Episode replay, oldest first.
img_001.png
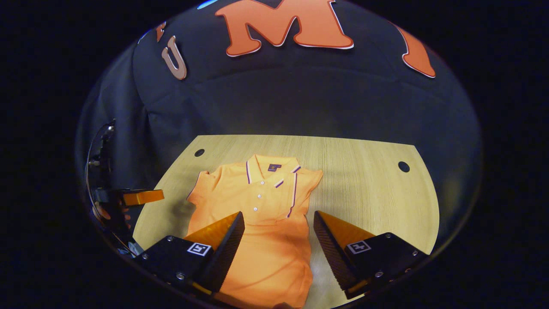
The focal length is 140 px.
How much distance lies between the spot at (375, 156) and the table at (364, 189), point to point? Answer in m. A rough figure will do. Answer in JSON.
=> {"estimate_m": 0.17}
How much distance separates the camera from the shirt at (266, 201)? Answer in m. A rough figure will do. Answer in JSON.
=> {"estimate_m": 0.33}
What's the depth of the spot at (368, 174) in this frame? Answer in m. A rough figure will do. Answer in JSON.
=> {"estimate_m": 0.34}
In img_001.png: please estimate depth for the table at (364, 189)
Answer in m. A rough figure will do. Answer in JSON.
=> {"estimate_m": 0.31}
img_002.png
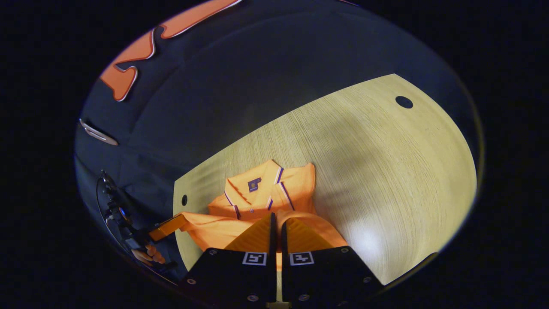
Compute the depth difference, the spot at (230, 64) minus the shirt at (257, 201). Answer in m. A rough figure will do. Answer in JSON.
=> {"estimate_m": -0.09}
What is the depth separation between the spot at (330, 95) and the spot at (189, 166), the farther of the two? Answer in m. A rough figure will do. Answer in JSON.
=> {"estimate_m": 0.18}
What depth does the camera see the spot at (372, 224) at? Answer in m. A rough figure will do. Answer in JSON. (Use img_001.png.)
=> {"estimate_m": 0.23}
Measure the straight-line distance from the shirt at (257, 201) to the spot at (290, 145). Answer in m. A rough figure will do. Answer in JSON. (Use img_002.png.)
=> {"estimate_m": 0.17}
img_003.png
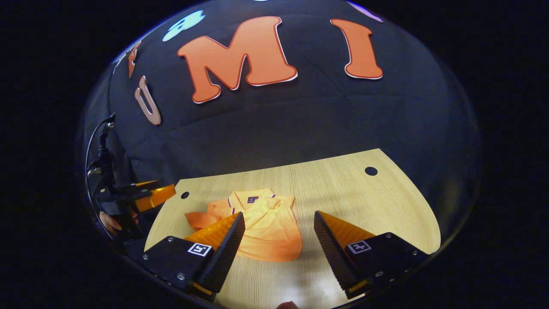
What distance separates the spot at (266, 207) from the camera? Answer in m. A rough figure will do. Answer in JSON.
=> {"estimate_m": 0.39}
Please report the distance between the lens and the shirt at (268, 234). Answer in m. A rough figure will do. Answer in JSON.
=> {"estimate_m": 0.31}
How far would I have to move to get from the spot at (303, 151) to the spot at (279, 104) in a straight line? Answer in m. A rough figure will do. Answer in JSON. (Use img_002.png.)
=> {"estimate_m": 0.16}
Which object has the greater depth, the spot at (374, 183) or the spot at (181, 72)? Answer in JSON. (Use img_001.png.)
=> {"estimate": "spot at (181, 72)"}
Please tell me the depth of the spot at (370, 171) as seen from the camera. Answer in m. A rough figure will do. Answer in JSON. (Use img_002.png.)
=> {"estimate_m": 0.21}
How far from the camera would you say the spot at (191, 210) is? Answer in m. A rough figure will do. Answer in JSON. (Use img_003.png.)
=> {"estimate_m": 0.45}
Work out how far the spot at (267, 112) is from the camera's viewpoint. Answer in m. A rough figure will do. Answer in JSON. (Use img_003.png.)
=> {"estimate_m": 0.43}
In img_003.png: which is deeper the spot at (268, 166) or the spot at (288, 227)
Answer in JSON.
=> {"estimate": "spot at (268, 166)"}
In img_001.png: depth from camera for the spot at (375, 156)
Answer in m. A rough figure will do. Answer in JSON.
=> {"estimate_m": 0.39}
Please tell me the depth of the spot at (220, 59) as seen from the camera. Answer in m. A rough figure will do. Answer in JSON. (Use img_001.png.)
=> {"estimate_m": 0.31}
